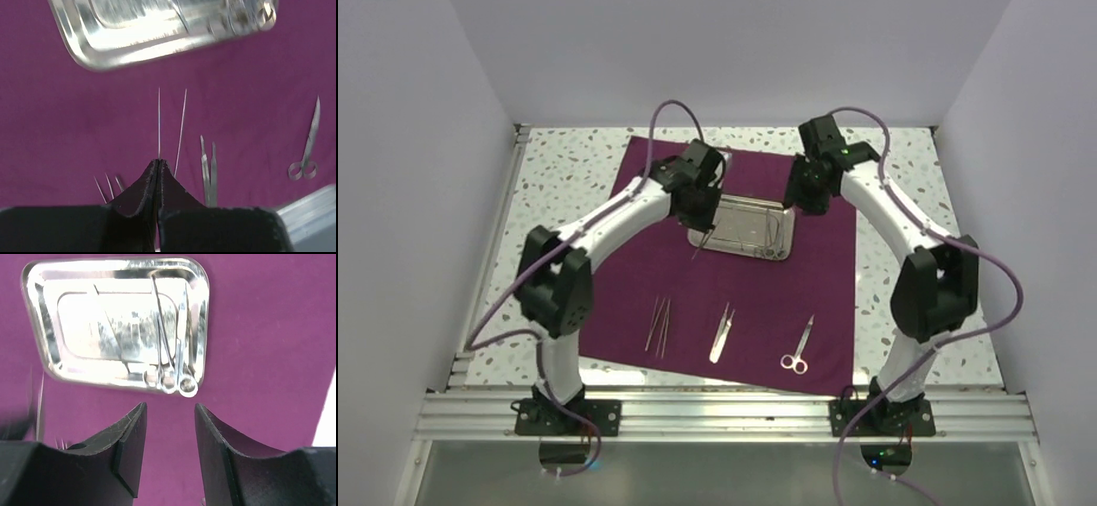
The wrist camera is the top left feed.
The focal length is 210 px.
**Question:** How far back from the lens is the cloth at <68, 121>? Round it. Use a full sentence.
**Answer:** From where the picture was taken, the cloth at <68, 121> is about 10 inches away.

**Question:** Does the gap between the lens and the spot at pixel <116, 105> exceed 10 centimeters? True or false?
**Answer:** true

